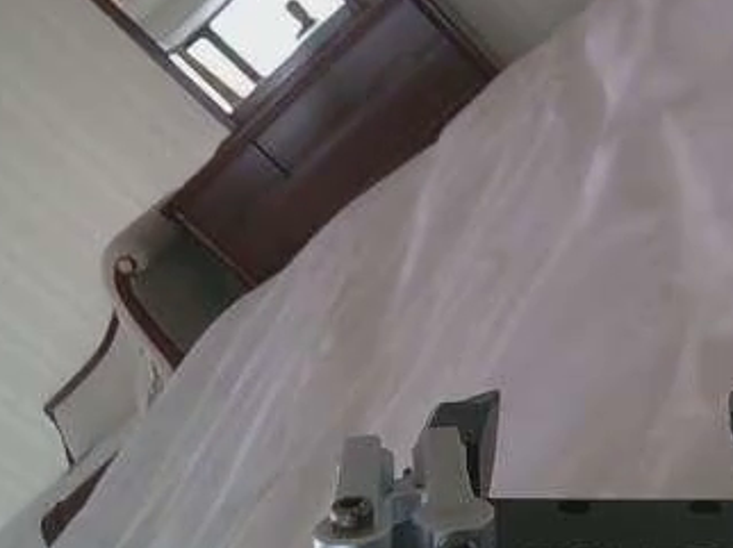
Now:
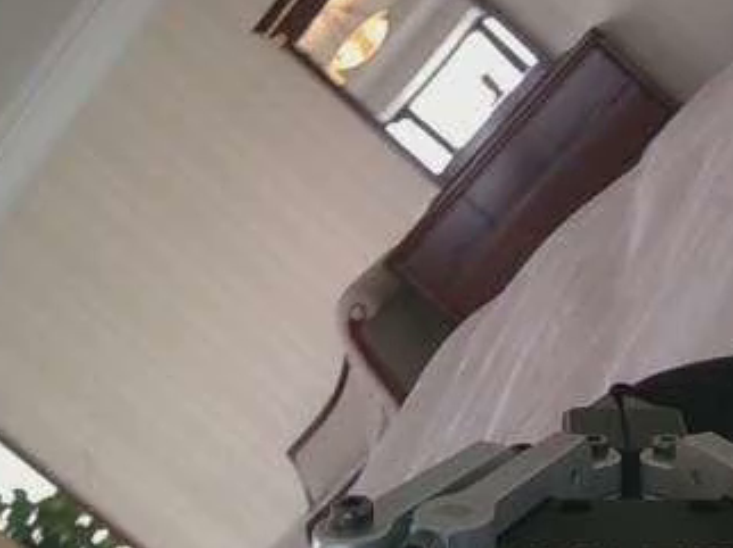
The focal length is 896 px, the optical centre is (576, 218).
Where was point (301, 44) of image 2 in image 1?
out of view
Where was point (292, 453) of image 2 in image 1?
[50, 409]
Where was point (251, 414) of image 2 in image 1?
[0, 366]
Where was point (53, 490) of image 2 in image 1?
out of view
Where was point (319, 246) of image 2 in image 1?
[87, 184]
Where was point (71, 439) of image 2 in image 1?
out of view
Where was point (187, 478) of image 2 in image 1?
out of view
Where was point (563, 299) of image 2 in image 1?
[324, 325]
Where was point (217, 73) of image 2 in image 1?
out of view
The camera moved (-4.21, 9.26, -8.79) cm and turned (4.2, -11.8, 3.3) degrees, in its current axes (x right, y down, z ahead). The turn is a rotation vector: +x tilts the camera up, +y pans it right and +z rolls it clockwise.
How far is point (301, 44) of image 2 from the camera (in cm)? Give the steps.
Same point in image 1: out of view, so can't triangulate
Depth by eye ≈ 347.2 cm
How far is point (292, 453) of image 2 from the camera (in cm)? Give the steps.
Same point in image 1: (50, 409)
Lens distortion: small
Corrected for the turn = (50, 409) rotated by (-4.2, 11.8, -3.3) degrees = (279, 481)
Shift in y = 481 - 453 = 28 px
Pixels from centre = 481 - 218 = 263 px
Depth = (focal length · move down - pixels from centre · move ahead) / shift = (896 · 9.26 - 263 · (-8.79)) / 28 = (8296.96 - (-2311.77)) / 28 = 10608.73 / 28 = 378.9 cm
